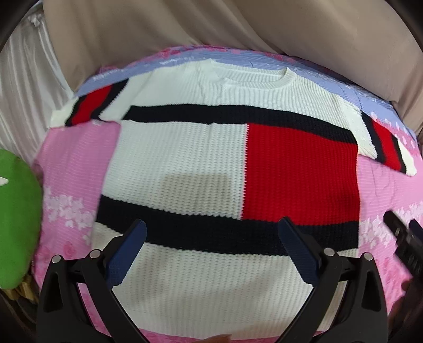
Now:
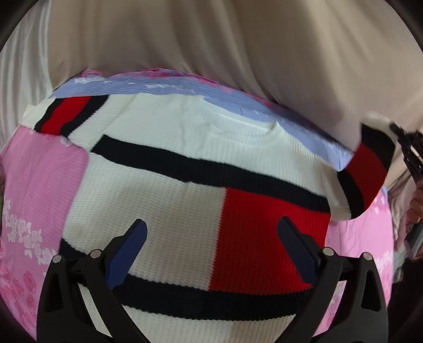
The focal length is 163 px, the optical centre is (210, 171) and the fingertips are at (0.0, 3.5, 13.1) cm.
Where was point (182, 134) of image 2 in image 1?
[201, 89]
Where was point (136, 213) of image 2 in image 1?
[167, 155]
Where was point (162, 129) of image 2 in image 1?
[182, 90]
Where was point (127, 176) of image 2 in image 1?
[157, 130]
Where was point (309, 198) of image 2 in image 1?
[332, 130]
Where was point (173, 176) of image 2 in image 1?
[197, 121]
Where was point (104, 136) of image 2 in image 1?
[132, 106]
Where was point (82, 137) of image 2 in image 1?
[112, 113]
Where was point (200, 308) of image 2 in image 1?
[234, 242]
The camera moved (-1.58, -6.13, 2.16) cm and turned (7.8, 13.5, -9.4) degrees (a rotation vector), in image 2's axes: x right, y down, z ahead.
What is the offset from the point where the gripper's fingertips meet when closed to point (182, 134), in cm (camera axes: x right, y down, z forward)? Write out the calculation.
Match in image 1: (201, 89)
Lens distortion: too large to triangulate
Estimated depth: about 28.1 cm
Right of the camera: about -4.9 cm
Down from the camera: about -6.7 cm
From the fingertips = (right, down, depth) - fingertips = (-4.9, -6.7, 28.1) - (0.0, 3.5, 13.1) = (-4.9, -10.2, 15.0) cm
Between the fingers? no
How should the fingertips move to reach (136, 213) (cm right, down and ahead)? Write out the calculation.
Match in image 1: (167, 155)
Lens distortion: too large to triangulate
Estimated depth: about 19.1 cm
Right of the camera: about -9.6 cm
Down from the camera: about 5.4 cm
From the fingertips = (right, down, depth) - fingertips = (-9.6, 5.4, 19.1) - (0.0, 3.5, 13.1) = (-9.6, 1.9, 6.0) cm
Between the fingers? no
